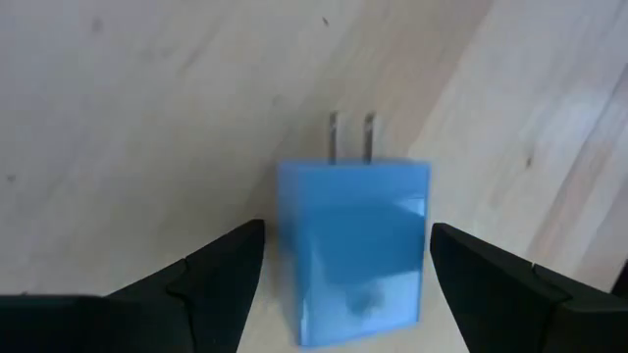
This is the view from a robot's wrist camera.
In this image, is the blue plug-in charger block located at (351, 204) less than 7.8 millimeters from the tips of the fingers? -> no
